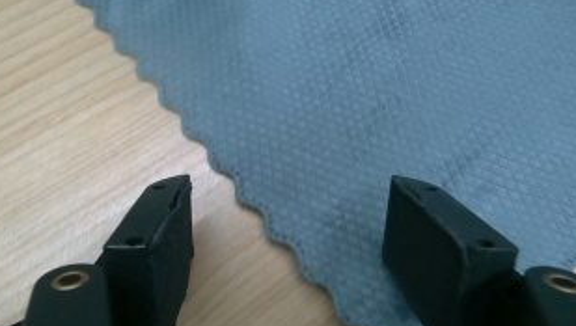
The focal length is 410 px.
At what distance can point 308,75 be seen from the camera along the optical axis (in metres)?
0.135

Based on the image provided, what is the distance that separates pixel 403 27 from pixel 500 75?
35mm

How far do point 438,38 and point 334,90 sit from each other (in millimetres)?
43

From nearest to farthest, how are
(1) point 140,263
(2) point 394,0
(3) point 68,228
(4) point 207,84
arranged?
1. (1) point 140,263
2. (3) point 68,228
3. (4) point 207,84
4. (2) point 394,0

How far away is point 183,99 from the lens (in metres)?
0.127

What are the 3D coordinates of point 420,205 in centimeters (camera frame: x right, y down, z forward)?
(2.6, 0.8, 8.1)

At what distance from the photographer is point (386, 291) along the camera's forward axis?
106 mm

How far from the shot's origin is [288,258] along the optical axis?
0.108 metres

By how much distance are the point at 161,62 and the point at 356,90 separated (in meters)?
0.064

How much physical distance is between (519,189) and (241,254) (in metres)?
0.082

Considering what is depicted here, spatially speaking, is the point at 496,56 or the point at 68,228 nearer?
the point at 68,228

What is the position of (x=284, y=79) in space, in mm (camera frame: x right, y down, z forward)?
(-2, -27, 133)

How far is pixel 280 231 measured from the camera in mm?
110

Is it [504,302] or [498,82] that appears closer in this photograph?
[504,302]

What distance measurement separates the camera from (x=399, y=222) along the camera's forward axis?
0.291 ft

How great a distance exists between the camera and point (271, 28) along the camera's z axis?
5.59 inches

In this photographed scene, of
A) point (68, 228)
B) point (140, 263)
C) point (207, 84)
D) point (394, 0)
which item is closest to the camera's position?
point (140, 263)

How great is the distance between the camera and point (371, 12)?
0.149m

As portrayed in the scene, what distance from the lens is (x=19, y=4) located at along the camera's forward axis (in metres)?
0.138

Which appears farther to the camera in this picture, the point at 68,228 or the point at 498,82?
the point at 498,82

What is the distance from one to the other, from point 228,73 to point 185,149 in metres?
0.031

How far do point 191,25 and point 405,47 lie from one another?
74 millimetres

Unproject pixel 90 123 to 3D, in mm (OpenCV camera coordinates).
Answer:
(-61, -12, 120)
